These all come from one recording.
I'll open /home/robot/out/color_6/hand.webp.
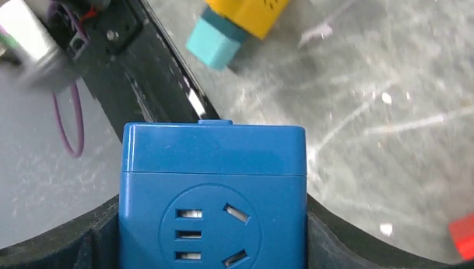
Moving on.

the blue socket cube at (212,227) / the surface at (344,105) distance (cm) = 22.1
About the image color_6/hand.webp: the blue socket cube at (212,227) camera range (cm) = 10.1
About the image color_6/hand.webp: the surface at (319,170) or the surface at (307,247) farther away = surface at (319,170)
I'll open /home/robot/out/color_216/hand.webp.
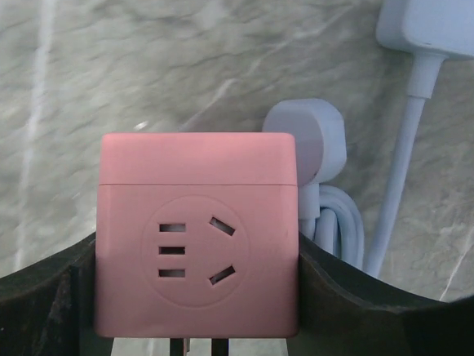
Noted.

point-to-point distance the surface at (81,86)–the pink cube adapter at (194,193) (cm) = 9.6
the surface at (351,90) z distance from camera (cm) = 16.7
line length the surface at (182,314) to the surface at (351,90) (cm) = 12.6
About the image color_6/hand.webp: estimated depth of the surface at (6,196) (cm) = 52.8
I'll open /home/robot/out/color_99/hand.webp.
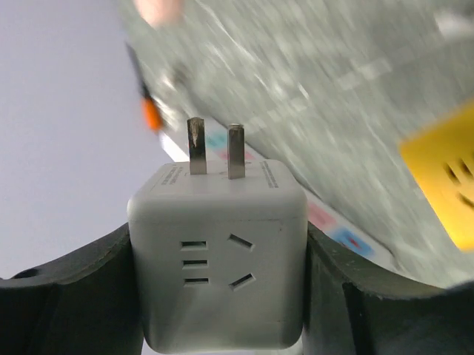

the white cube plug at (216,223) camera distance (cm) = 9.4
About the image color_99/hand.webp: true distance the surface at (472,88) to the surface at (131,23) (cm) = 60.2
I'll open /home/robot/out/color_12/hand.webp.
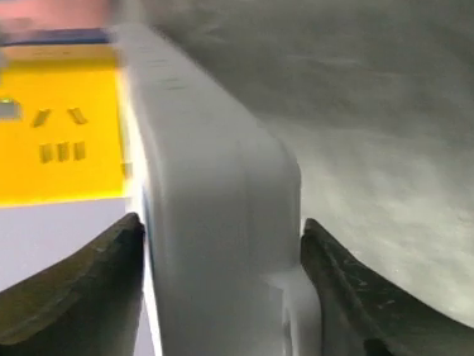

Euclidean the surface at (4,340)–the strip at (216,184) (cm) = 5.1
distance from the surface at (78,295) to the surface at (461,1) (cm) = 11.7
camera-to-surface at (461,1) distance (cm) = 13.9
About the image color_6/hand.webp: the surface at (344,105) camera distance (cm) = 29.1
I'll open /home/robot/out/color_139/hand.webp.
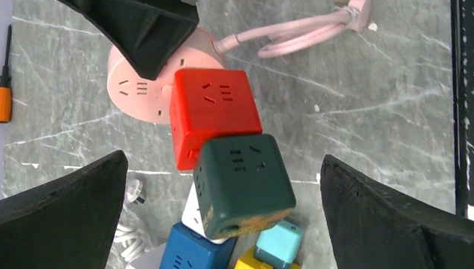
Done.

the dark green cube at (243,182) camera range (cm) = 20.9
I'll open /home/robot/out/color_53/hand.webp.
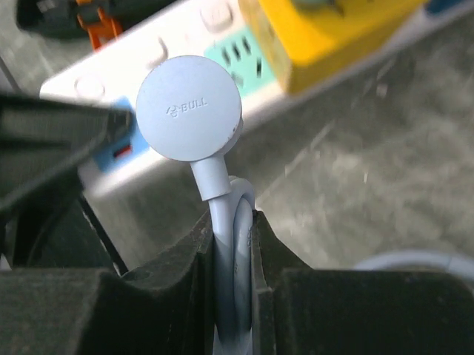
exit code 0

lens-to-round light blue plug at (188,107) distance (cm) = 10.3
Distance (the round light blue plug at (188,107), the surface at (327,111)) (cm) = 15.2
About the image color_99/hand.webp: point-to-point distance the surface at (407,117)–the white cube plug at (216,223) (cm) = 17.2
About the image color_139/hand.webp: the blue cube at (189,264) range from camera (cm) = 35.9
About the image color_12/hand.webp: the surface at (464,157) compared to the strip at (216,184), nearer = strip at (216,184)
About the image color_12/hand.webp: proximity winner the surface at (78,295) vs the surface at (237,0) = surface at (78,295)
